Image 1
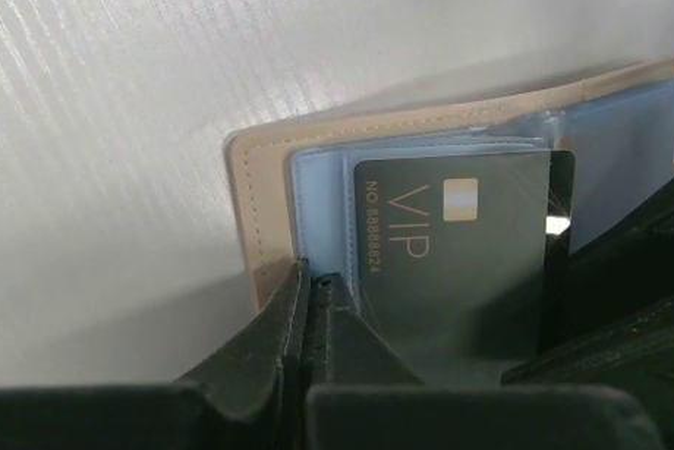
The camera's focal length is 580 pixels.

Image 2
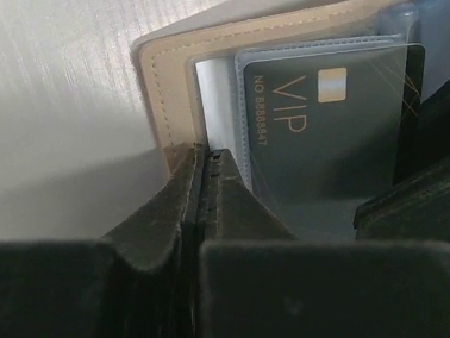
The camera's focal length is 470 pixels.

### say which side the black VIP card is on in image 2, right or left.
right

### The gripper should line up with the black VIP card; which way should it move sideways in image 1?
right

